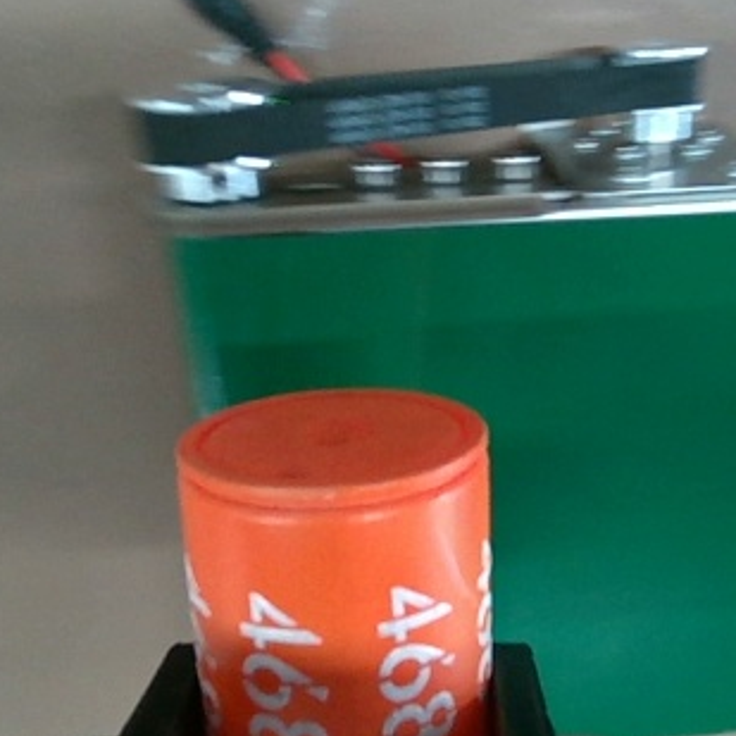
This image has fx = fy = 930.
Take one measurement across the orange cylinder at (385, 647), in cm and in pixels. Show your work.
Physical size ≈ 4.4 cm
Edges: (196, 655), (492, 643)
Size in pixels = √((492 − 196)² + (655 − 643)²) = 296 px
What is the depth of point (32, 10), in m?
0.229
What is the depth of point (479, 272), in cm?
19.2
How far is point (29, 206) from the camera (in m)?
0.250
